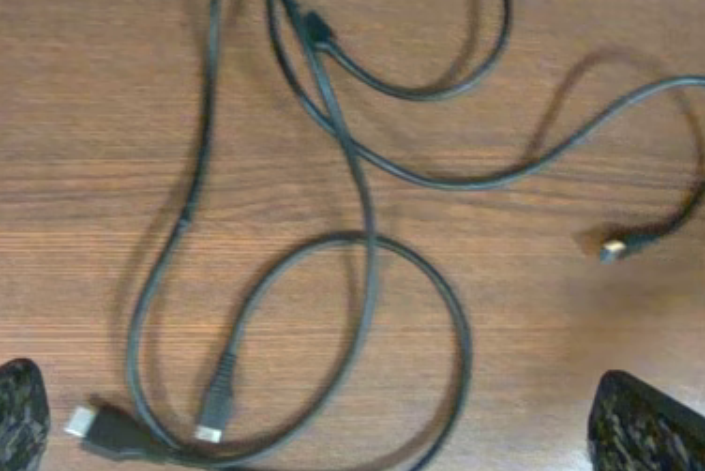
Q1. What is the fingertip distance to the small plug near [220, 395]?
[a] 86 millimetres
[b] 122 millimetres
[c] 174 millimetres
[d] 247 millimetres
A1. [d] 247 millimetres

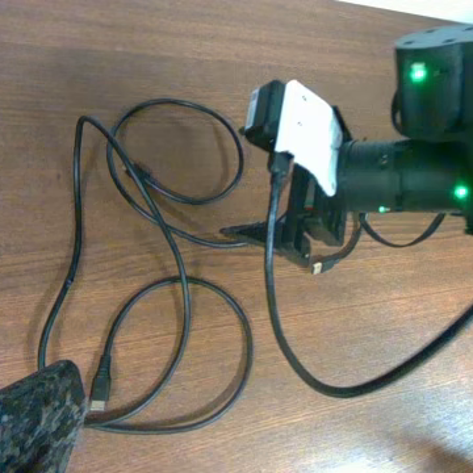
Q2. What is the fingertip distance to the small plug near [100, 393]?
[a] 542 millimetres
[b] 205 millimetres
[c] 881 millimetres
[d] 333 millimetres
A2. [d] 333 millimetres

